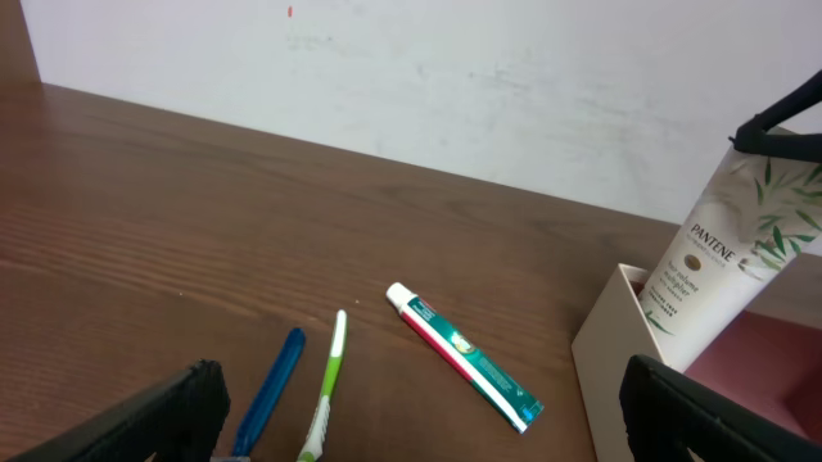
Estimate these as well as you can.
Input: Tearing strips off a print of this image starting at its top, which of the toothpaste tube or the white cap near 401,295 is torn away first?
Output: the white cap
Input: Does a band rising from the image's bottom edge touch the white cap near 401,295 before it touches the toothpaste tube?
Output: no
